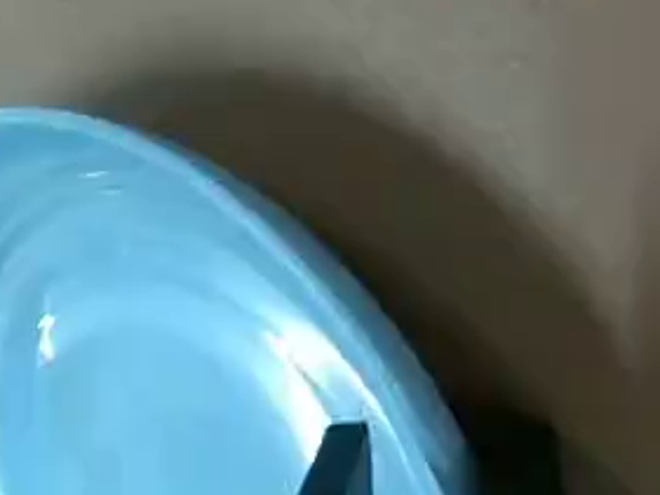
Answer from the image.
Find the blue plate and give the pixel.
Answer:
(71, 355)
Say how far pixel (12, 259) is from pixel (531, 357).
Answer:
Estimated: 5.0 in.
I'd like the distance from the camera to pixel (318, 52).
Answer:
I'd estimate 6.6 in.
